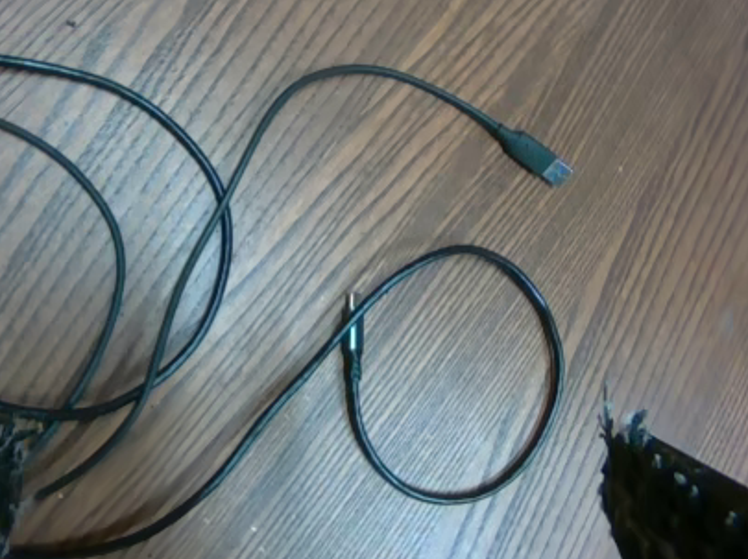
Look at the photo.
Counting only the direction the gripper points, the small plug at (523, 146) is ahead of the jaw tips by ten inches.
Compared with the fingertips, the small plug at (523, 146) sits off to the side by four inches right.
